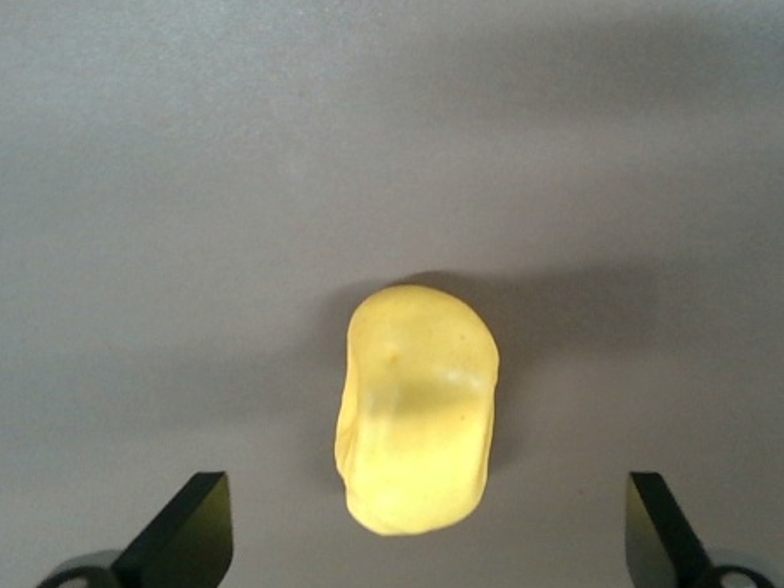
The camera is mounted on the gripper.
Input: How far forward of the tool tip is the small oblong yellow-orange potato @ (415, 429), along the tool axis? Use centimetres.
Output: 6.0 centimetres
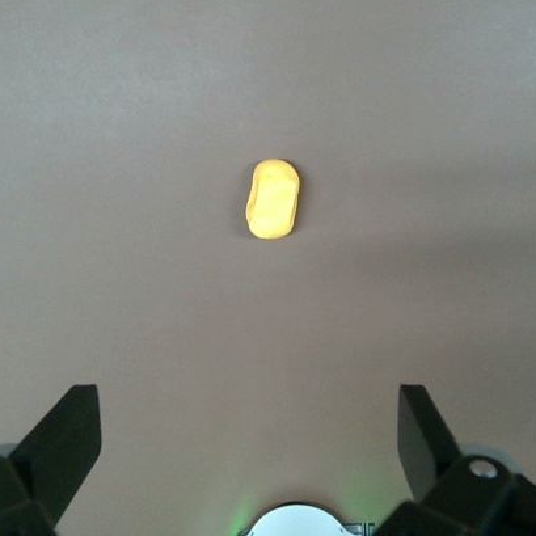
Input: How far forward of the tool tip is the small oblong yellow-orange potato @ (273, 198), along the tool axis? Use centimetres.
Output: 42.5 centimetres
